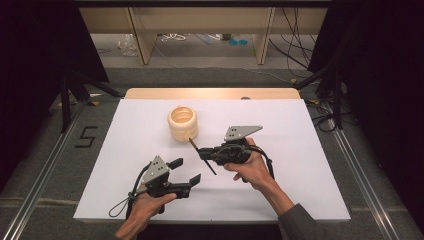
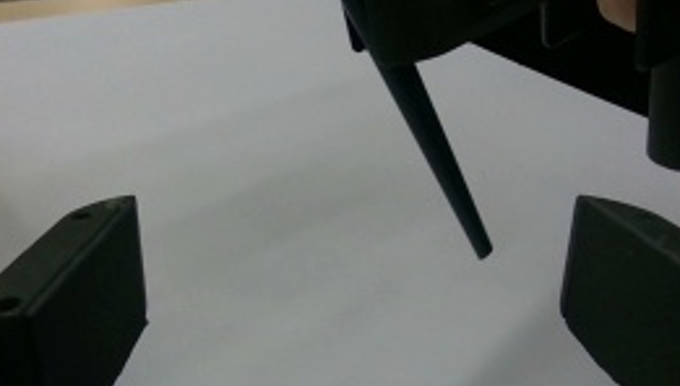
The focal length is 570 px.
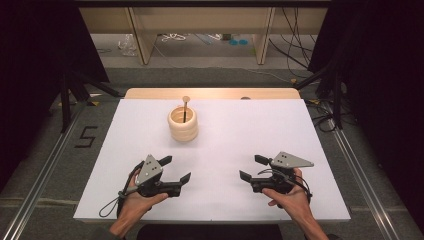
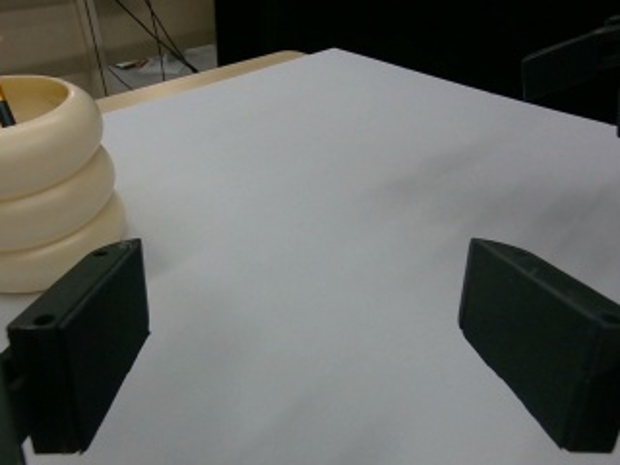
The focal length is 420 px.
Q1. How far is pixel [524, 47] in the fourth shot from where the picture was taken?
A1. The depth is 869 millimeters.

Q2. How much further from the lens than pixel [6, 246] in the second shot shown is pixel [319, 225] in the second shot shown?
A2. Close to 57 millimeters.

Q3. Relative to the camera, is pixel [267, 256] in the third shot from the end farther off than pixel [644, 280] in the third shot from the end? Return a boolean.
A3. true

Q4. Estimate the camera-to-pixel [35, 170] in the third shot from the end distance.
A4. Maybe 277 millimeters.

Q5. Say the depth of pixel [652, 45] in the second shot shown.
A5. Its depth is about 138 millimeters.

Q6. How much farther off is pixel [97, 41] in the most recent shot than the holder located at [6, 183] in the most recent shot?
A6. Pixel [97, 41] in the most recent shot is farther by 1268 millimeters.

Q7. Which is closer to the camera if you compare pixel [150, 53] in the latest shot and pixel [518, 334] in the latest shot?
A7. Pixel [518, 334] in the latest shot is in front.

